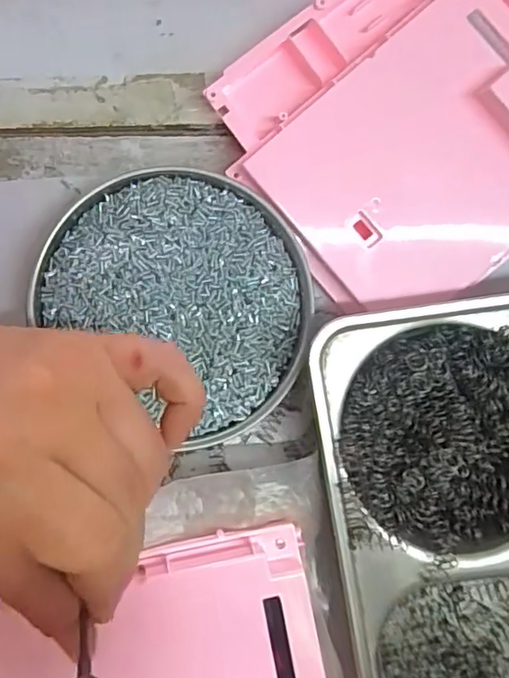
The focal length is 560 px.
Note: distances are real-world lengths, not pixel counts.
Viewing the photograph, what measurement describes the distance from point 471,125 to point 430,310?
9.6 cm

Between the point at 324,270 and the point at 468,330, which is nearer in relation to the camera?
the point at 468,330

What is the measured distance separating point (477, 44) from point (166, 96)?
0.520 feet

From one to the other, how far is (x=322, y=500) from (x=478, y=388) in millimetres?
85

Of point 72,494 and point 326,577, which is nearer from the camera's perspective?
point 72,494

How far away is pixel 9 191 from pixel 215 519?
0.196 m

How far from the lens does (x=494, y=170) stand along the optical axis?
0.909 ft

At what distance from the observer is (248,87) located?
0.282 m

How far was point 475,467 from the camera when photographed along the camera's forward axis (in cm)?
26.8

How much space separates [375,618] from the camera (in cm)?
26.6

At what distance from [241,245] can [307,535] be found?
0.138 meters

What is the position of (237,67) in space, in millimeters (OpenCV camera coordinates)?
(-9, -144, 276)

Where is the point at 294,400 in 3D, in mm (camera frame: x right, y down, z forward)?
(18, 28, 298)

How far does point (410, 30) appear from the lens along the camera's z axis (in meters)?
0.268

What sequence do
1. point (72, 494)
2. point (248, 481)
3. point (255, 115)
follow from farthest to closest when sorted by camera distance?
point (255, 115) → point (248, 481) → point (72, 494)

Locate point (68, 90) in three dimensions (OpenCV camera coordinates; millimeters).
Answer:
(-102, -137, 278)

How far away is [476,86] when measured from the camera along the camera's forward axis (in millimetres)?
272

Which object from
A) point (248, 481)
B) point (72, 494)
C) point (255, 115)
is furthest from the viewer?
point (255, 115)

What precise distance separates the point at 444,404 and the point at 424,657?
121 millimetres

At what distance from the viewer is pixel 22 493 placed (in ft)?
0.505

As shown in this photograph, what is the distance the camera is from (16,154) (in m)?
0.281

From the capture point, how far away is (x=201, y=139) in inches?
11.74

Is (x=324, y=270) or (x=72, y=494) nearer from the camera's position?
(x=72, y=494)
